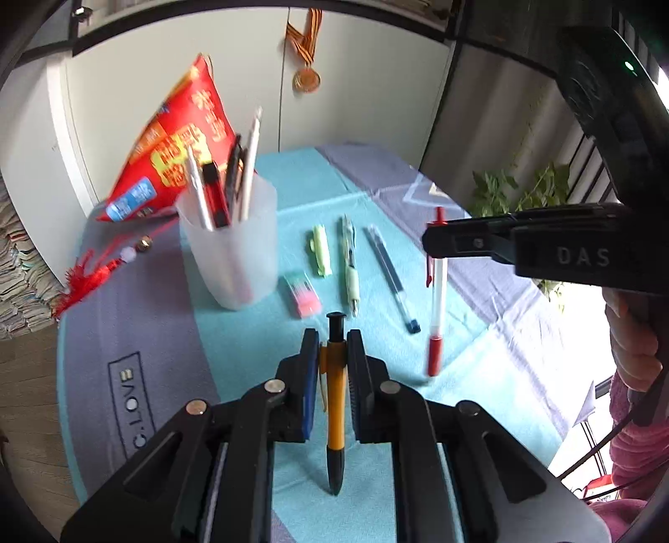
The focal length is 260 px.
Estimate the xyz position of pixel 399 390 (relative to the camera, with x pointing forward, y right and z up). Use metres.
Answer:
(0.077, 0.021, -0.039)

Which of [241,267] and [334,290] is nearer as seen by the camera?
[241,267]

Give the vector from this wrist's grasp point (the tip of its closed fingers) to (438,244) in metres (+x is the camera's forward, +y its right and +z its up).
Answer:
(0.005, 0.058, 0.051)

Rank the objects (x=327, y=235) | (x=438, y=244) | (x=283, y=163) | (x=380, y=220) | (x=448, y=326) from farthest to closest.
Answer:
1. (x=283, y=163)
2. (x=380, y=220)
3. (x=327, y=235)
4. (x=448, y=326)
5. (x=438, y=244)

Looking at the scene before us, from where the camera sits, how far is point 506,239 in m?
0.092

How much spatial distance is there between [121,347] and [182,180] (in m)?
0.177

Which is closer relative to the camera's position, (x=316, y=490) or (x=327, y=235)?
(x=316, y=490)

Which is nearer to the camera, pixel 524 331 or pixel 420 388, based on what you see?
pixel 420 388

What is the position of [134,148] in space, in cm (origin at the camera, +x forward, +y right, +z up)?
(18.5, -21.3, 13.1)

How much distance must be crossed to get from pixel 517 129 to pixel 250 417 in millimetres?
855

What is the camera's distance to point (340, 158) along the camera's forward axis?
42.5cm

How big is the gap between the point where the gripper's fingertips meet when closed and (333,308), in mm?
97

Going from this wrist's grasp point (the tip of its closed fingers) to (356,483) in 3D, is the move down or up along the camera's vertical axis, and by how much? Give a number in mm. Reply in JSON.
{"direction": "down", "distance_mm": 112}

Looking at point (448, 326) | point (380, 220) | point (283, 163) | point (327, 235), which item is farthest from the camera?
point (283, 163)

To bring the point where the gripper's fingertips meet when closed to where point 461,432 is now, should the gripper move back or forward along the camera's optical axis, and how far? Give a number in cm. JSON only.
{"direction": "back", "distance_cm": 7.4}

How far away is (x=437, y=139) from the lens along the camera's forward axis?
80.8cm

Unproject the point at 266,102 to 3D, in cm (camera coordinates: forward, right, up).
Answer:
(49.7, -16.5, 40.4)

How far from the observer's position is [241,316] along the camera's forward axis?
0.209 m

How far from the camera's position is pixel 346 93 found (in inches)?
22.08

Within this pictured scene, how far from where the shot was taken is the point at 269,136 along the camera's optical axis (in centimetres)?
57.3

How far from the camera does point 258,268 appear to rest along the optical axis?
0.193 metres

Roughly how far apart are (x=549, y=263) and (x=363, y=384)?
0.252ft

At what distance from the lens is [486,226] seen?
0.110 m

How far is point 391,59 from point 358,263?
642 millimetres

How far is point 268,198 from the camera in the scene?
0.175 meters

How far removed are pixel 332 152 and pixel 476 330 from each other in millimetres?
382

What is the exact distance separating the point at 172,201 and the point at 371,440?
283mm
